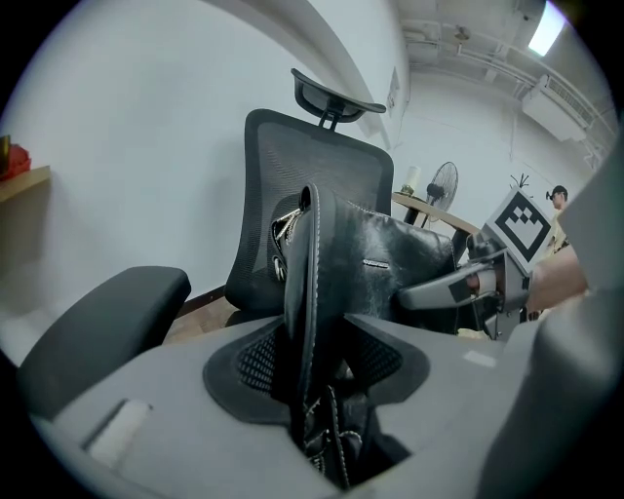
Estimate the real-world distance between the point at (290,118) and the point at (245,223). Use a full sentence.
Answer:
The vector from the point at (290,118) to the point at (245,223) has a length of 14.5 inches.
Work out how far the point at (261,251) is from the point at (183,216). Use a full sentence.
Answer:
The 3D distance between the point at (261,251) and the point at (183,216) comes to 15.3 inches.
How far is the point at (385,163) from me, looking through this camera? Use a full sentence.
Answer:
The distance between the lens and the point at (385,163) is 18.5 inches.
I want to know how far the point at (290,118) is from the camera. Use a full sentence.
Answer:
From where the picture was taken, the point at (290,118) is about 14.5 inches away.
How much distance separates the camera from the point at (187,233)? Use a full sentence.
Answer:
Looking through the camera, the point at (187,233) is about 18.0 inches away.
